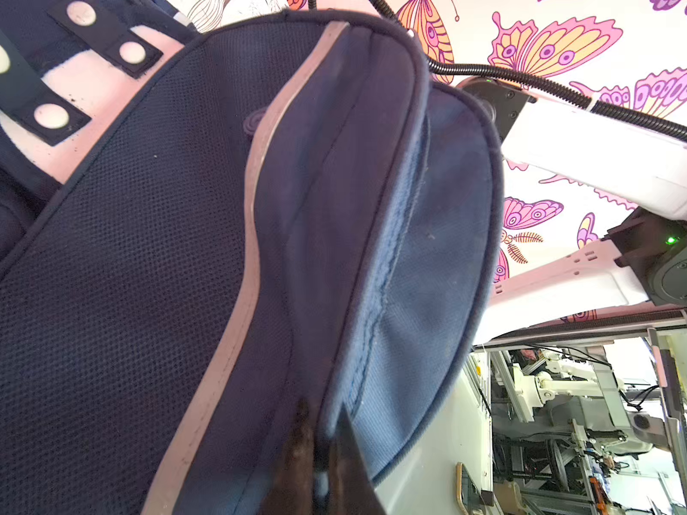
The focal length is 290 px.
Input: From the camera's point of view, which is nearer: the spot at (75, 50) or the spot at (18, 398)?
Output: the spot at (18, 398)
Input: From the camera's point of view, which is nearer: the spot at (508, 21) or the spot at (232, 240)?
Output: the spot at (232, 240)
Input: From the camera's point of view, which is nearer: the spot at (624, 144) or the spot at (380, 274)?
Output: the spot at (380, 274)
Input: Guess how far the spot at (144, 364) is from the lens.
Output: 9.9 centimeters
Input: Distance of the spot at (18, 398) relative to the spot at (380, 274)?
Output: 12.4 centimeters
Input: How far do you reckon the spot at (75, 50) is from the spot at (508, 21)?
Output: 66.0 centimeters
